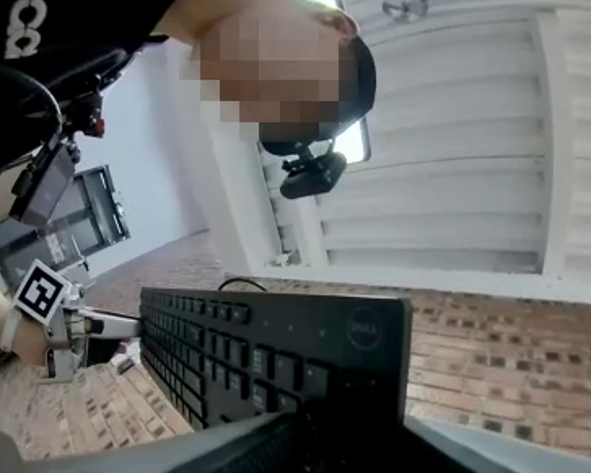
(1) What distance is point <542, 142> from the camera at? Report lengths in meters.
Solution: 0.893 meters
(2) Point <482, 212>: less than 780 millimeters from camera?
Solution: No
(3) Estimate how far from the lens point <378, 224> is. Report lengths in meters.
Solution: 1.632 meters
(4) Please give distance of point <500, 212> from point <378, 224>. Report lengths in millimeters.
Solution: 777 millimeters
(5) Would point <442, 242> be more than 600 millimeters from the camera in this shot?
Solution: Yes
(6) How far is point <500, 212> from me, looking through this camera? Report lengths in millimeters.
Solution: 1115 millimeters
